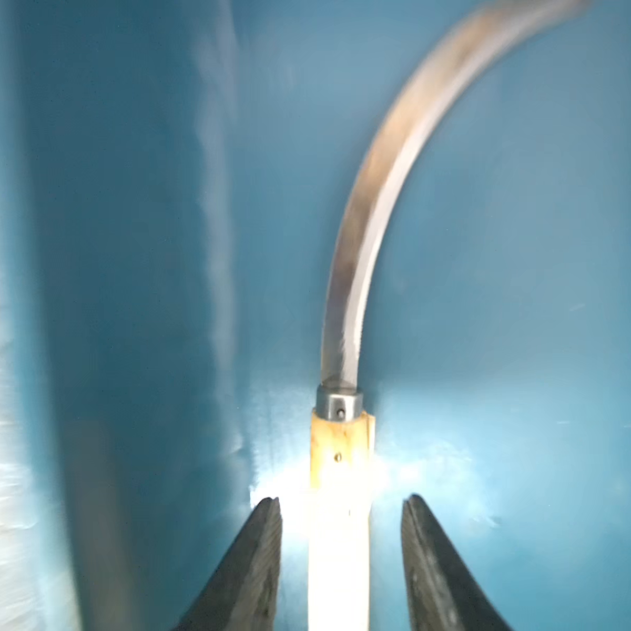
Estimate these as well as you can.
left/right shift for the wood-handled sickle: 5 centimetres right.
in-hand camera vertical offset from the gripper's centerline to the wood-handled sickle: 12 centimetres up.
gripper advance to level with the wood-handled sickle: 9 centimetres.
